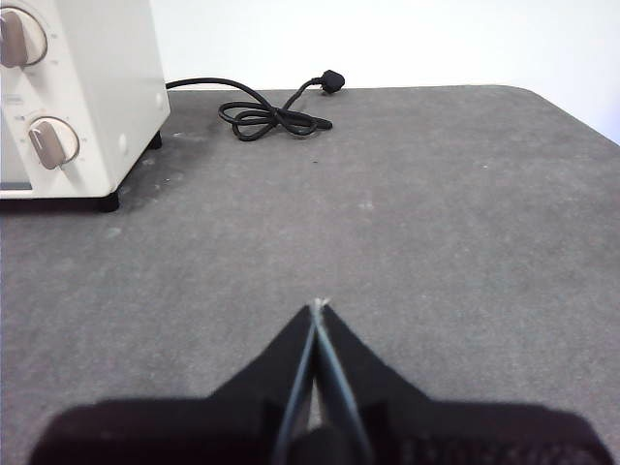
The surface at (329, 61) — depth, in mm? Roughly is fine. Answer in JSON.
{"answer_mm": 712}
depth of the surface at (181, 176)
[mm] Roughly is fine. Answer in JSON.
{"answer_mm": 462}
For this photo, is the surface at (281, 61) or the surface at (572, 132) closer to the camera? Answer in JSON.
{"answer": "surface at (572, 132)"}
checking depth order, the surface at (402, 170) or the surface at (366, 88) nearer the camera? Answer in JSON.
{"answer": "surface at (402, 170)"}
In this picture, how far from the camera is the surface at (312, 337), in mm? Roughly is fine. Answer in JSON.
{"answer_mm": 107}
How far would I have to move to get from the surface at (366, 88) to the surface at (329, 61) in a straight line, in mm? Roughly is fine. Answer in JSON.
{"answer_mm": 77}
